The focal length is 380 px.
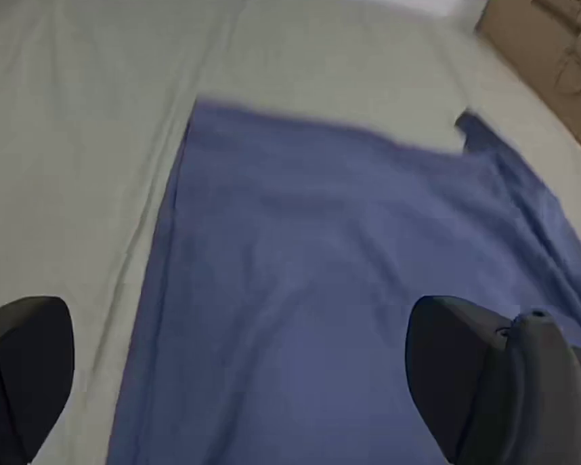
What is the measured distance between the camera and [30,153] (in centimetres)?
34.7

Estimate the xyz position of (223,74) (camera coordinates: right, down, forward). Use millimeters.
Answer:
(-97, -231, 525)

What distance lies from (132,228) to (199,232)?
0.208ft

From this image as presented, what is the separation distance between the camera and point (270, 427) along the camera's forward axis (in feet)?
0.900

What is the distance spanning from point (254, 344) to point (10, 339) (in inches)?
10.15

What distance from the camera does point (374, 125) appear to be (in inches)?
21.40

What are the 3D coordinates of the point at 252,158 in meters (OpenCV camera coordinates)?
(-0.043, -0.084, 0.436)

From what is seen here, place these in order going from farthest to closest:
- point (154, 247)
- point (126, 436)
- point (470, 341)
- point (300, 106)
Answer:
1. point (300, 106)
2. point (154, 247)
3. point (126, 436)
4. point (470, 341)

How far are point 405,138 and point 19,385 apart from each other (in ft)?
1.823

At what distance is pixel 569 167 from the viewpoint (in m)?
0.654

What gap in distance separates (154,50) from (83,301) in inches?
16.37

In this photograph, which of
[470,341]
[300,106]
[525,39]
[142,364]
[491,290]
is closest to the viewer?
[470,341]

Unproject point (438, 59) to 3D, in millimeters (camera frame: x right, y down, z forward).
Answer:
(353, -374, 787)

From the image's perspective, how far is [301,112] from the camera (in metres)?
0.518

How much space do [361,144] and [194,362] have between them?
13.84 inches

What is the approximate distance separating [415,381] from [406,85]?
65.8 centimetres

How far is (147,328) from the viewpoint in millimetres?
293

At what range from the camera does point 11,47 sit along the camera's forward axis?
1.439ft

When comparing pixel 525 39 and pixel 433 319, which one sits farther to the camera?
pixel 525 39

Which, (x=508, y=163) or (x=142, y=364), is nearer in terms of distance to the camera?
(x=142, y=364)

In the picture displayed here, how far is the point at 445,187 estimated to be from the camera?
0.500 m

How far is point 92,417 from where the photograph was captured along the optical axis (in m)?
0.239
